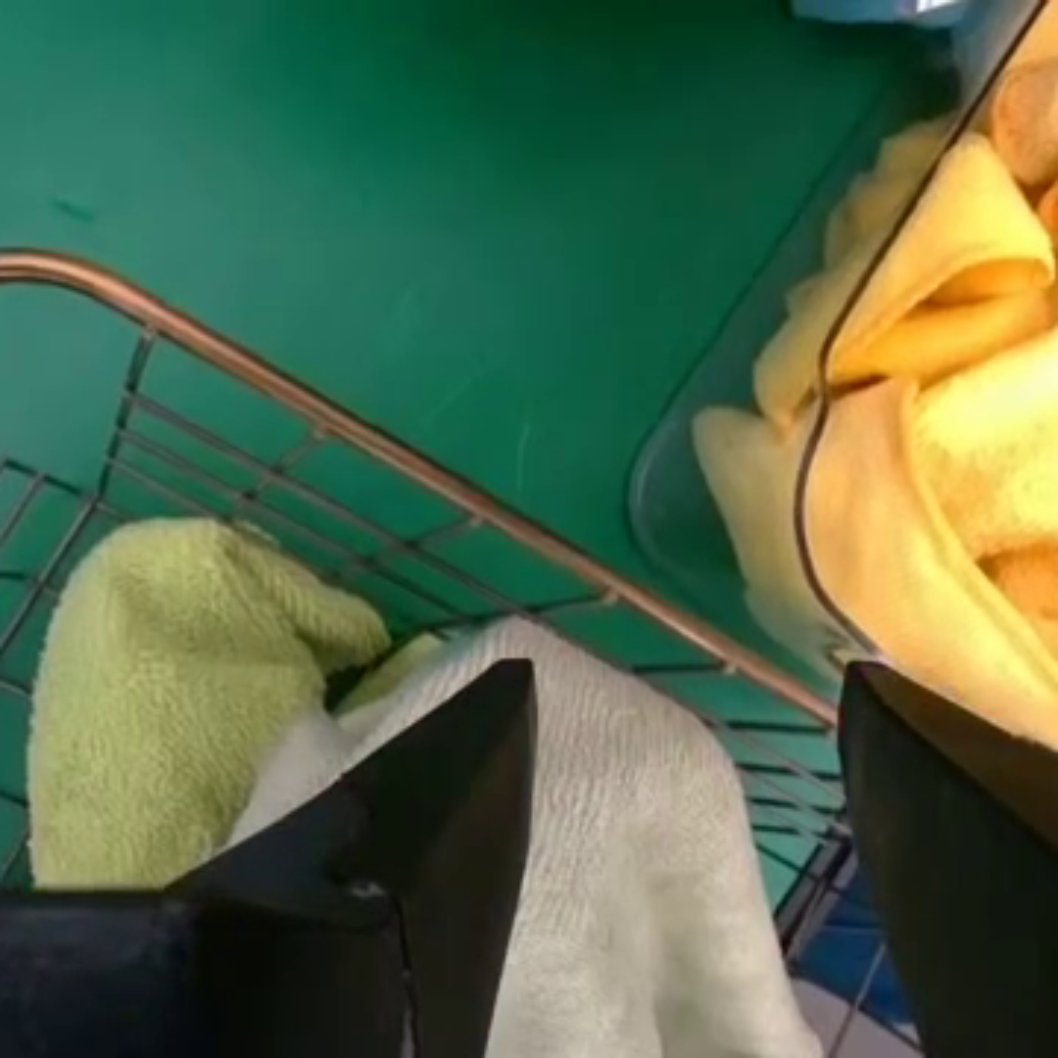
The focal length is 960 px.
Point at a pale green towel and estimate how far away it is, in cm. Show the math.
Pixel: (201, 630)
Endpoints: (29, 846), (278, 552)
Apparent span = sqrt((278 - 29)^2 + (846 - 552)^2) = 385 px
Actual span: about 8.6 cm
Depth = focal length * actual span / apparent span = 960 * 8.6 / 385 = 21.4 cm
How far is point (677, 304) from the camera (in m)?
0.315
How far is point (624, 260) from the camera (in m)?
0.308
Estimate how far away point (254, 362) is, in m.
0.147
